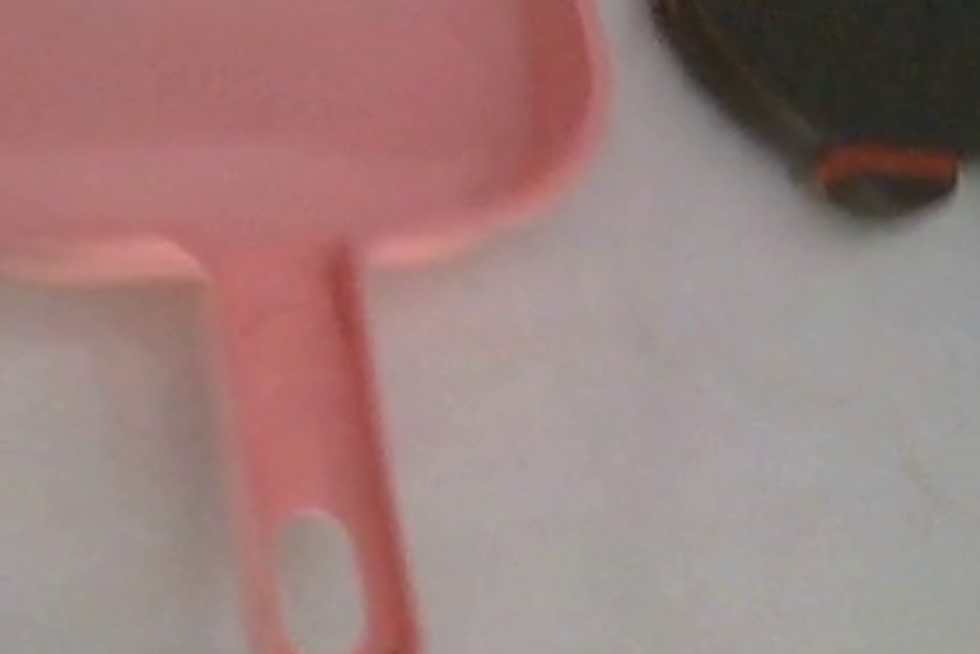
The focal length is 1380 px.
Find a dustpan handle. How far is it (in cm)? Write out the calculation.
Location: (288, 306)
Edges: (238, 502), (386, 478)
Size in the image = sqrt((386 - 238)^2 + (502 - 478)^2) = 150 px
Physical size ≈ 2.5 cm
Depth = focal length * physical size / size in the image = 1380 * 2.5 / 150 = 23.0 cm
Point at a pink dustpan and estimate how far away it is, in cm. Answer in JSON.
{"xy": [211, 1], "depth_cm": 26.9}
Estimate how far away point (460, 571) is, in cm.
25.3
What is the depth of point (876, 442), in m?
0.287
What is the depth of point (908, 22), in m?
0.297
